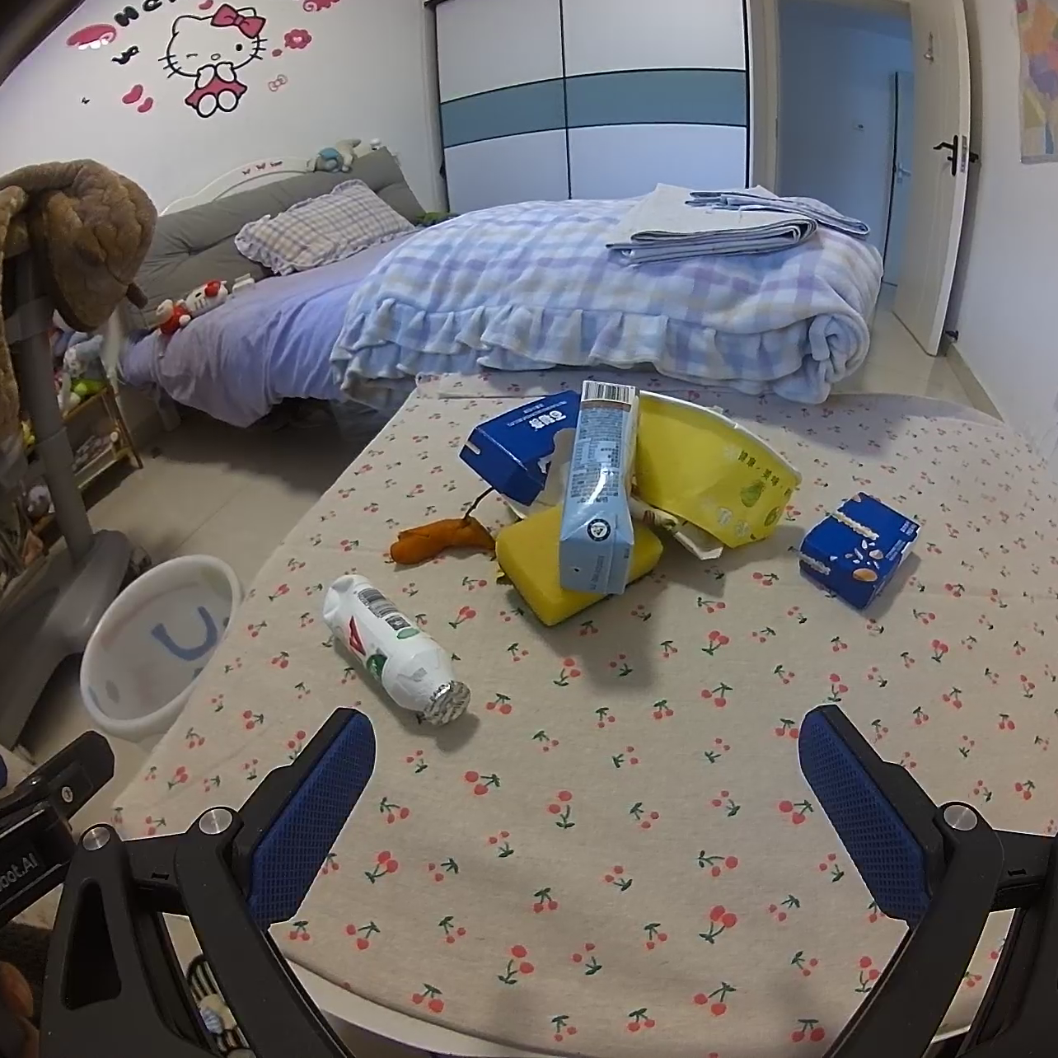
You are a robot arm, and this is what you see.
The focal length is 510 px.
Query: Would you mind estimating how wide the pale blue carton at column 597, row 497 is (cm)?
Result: It measures about 3 cm.
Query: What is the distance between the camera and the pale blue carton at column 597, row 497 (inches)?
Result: Around 10 in.
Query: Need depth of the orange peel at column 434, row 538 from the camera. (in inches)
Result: Maybe 13 in.
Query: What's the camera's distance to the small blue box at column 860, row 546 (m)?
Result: 0.30 m, roughly.
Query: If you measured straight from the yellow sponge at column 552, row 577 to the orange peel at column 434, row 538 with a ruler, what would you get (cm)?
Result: approx 11 cm
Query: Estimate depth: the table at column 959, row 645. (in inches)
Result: That's 10 in.
